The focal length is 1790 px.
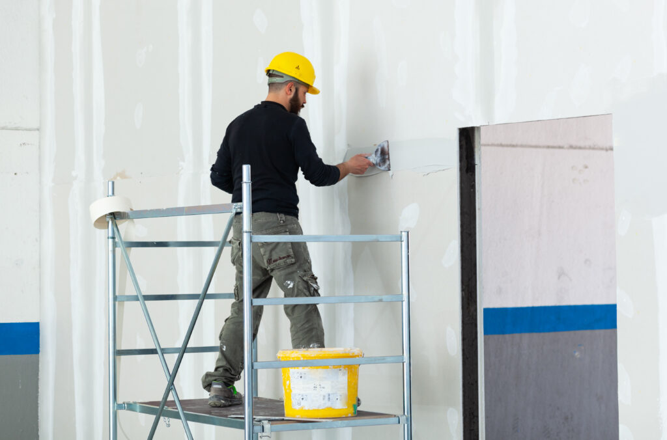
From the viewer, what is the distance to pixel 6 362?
470 inches

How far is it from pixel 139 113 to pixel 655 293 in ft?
16.2

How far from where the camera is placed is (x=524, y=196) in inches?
421

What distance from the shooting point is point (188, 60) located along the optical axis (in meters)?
10.2

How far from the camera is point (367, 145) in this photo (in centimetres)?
848

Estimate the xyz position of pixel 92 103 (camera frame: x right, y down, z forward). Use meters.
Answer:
(-1.55, -0.75, 11.50)

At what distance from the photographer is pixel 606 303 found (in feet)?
38.1

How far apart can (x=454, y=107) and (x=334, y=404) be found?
4.93 ft

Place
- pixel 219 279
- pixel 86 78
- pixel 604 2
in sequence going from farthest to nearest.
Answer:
pixel 86 78 → pixel 219 279 → pixel 604 2

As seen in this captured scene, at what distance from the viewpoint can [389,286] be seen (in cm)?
823

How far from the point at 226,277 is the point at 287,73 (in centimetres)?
205

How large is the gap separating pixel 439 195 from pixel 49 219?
192 inches

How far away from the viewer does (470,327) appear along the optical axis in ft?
25.2

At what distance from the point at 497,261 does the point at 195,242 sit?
247cm

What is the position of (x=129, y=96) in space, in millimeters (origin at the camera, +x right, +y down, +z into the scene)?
(-1246, -756, 10935)

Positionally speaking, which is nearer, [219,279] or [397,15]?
[397,15]

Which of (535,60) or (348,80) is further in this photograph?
(348,80)

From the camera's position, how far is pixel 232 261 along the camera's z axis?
806 centimetres

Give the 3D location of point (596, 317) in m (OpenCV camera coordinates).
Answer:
(1.69, 0.63, 11.48)

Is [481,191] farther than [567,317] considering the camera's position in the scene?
No

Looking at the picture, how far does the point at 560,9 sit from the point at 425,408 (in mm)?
1937

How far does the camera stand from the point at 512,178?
34.9 ft

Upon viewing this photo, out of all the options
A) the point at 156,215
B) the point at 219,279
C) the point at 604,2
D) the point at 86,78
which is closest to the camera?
the point at 604,2
